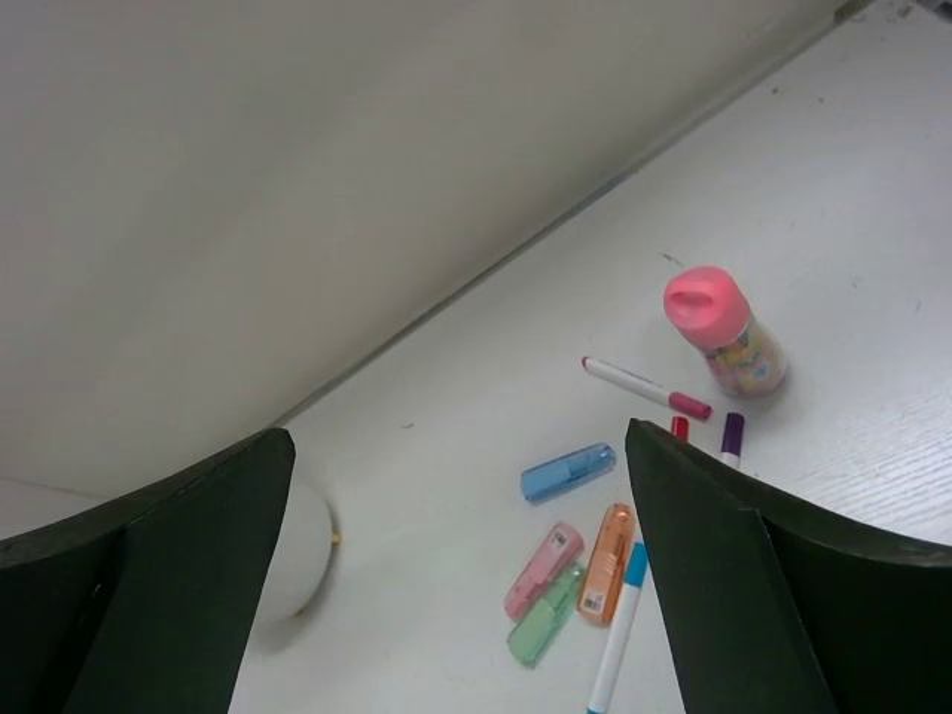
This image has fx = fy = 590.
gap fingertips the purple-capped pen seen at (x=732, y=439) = 32 centimeters
